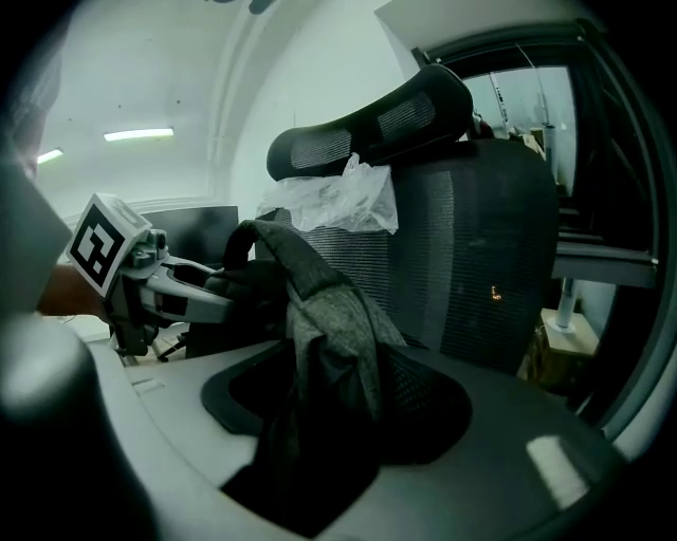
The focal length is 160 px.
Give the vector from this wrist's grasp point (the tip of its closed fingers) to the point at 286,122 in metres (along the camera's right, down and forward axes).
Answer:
(-0.286, -0.889, 0.611)

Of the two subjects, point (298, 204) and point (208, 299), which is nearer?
point (208, 299)

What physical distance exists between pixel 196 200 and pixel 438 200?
173.60 inches

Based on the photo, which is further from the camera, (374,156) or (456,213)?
(374,156)

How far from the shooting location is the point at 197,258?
34.17 inches

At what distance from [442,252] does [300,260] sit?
0.197m

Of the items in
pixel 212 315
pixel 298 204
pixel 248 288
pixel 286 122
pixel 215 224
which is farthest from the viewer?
pixel 215 224

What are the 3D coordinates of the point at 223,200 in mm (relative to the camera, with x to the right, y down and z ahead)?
(-2677, -1566, 3178)

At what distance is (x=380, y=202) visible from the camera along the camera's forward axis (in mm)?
218

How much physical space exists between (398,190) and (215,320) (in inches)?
11.14

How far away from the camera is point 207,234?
0.893 metres

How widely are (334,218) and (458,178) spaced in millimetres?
185

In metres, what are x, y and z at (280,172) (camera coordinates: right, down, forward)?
(-0.115, -0.193, 0.293)

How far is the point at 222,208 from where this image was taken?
3.057 feet

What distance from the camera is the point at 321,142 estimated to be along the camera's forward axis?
10.10 inches

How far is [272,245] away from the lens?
10.3cm

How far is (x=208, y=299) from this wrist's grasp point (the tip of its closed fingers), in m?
0.101

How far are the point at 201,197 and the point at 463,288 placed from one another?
14.698 ft

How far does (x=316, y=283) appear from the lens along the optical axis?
9.7cm

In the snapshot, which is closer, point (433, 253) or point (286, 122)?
point (433, 253)

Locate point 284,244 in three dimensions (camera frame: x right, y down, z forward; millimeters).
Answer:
(-35, -15, 104)

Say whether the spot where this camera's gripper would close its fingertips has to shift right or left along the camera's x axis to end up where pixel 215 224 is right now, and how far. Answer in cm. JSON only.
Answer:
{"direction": "left", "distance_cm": 81.3}

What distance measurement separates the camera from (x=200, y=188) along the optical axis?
2.755m

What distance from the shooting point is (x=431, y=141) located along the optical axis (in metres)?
0.168

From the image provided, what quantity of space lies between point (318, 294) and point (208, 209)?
1.216 m

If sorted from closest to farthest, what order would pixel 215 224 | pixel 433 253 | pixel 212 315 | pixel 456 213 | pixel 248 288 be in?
pixel 212 315 < pixel 248 288 < pixel 456 213 < pixel 433 253 < pixel 215 224
